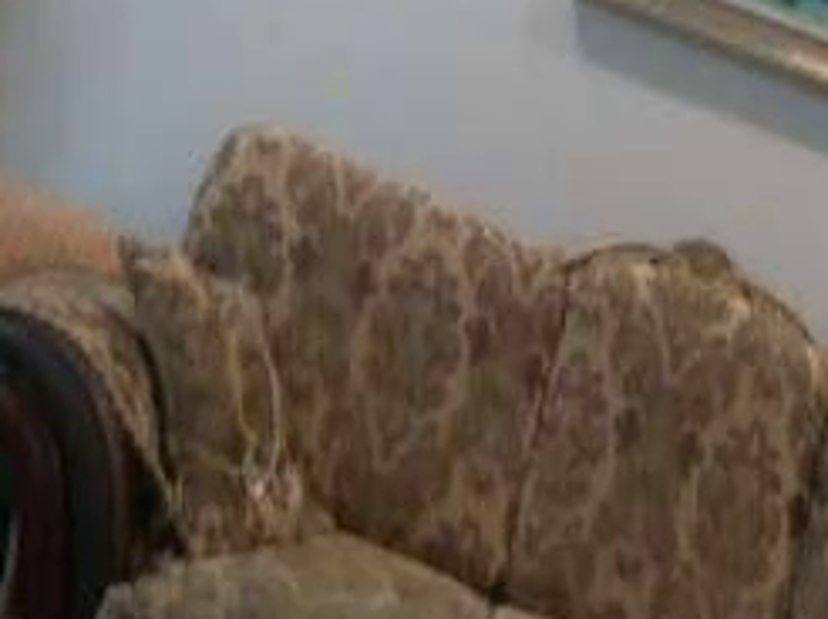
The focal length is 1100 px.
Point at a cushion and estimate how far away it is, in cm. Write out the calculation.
Pixel: (664, 513)
Edge pixels: (537, 443), (808, 497)
Size in pixels = sqrt((808 - 537)^2 + (497 - 443)^2) = 276 px
Actual size ≈ 51.4 cm
Distance = focal length * actual size / size in pixels = 1100 * 51.4 / 276 = 204.9 cm
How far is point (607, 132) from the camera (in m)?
2.352
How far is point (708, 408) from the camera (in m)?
2.061
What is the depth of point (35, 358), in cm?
152.5
